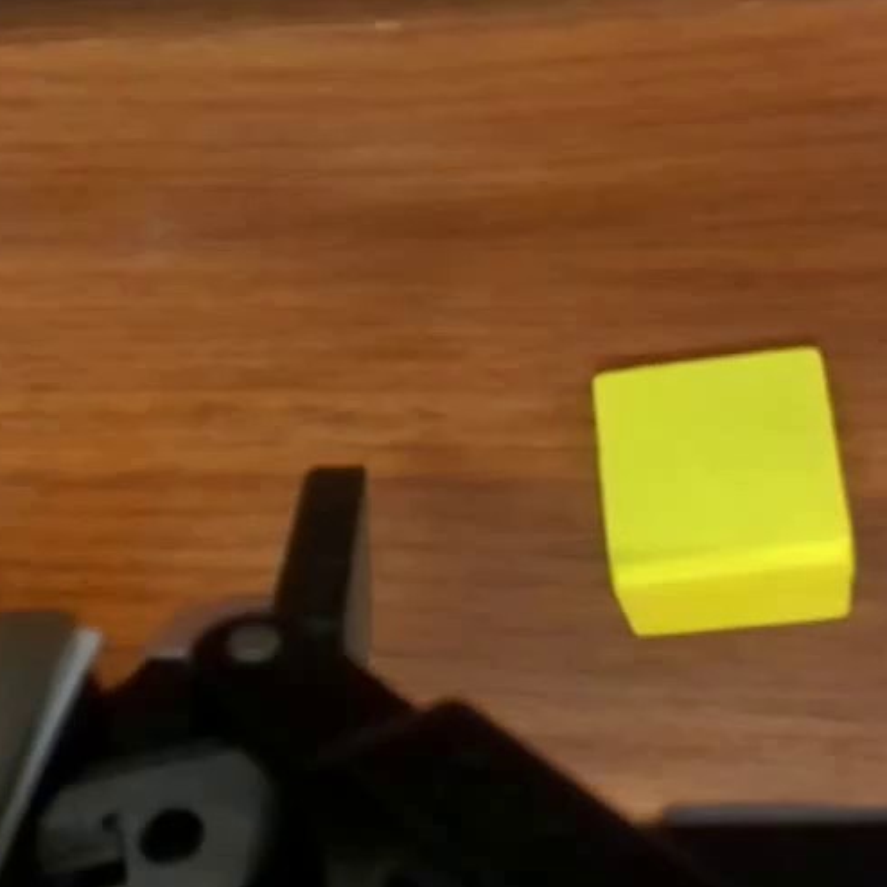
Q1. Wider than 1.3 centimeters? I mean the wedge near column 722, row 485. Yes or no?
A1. Yes.

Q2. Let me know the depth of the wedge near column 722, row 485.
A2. The camera is 16.9 centimeters from the wedge near column 722, row 485.

